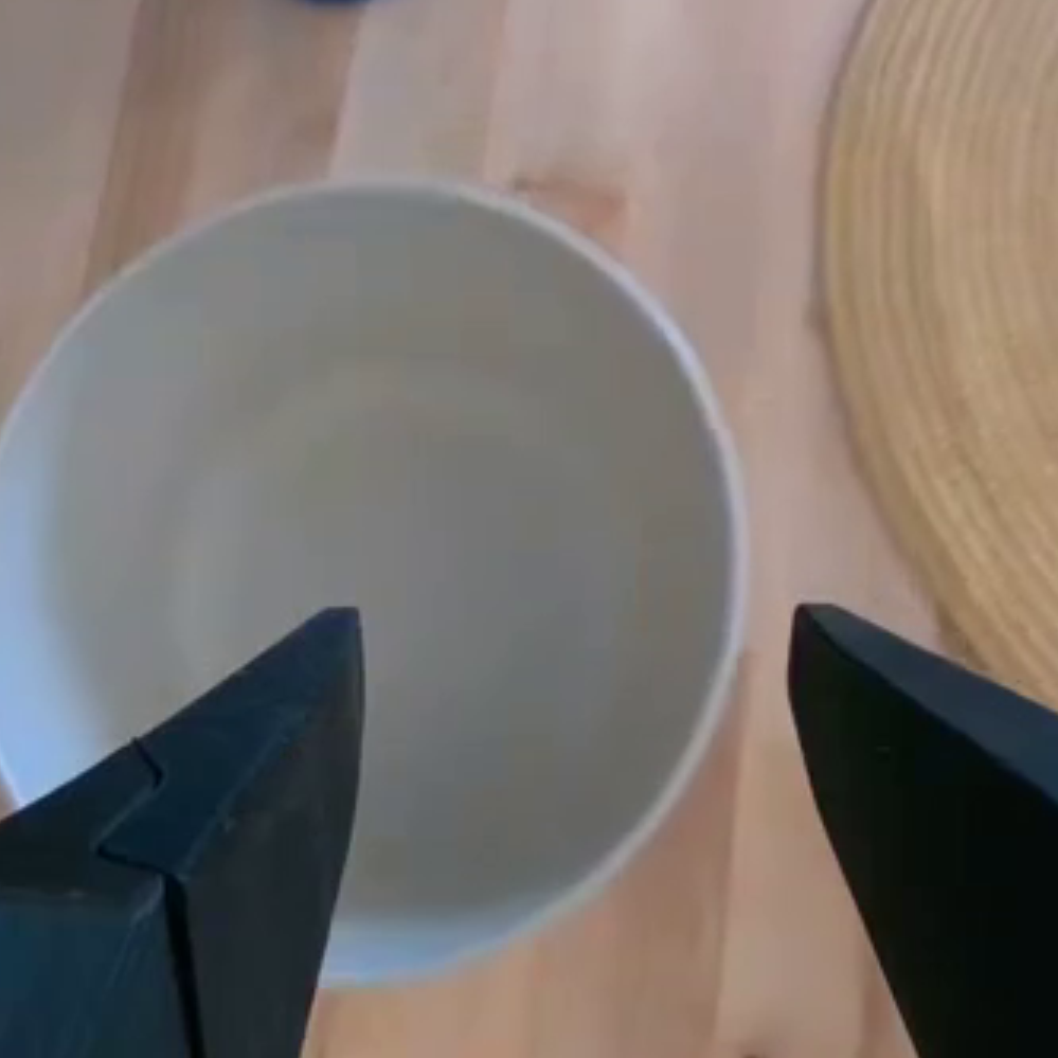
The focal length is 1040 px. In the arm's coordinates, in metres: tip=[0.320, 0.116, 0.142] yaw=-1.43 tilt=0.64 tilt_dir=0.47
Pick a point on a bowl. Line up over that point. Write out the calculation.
Bowl: at (351, 557)
Where the gripper would land: (690, 710)
Error right in the picture ≈ -0.088 m
Error up in the picture ≈ 0.041 m
Picture right, in the arm's axes = (cos(yaw), sin(yaw)) = (cos(-1.43), sin(-1.43)) = (0.140, -0.990)
Picture up, in the arm's axes = (-sin(yaw), cos(yaw)) = (0.990, 0.140)
Move = error right × picture right + error up × picture up = -0.088 × (0.140, -0.990) + 0.041 × (0.990, 0.140) = (0.028, 0.093) m
Goal = tip + move = (0.320, 0.116) + (0.028, 0.093) = (0.348, 0.209) m
Length of the move = √(0.028² + 0.093²) = 0.097 m
Lined up before moving (within 0.02 m)? 0.097 ≥ 0.02, so no
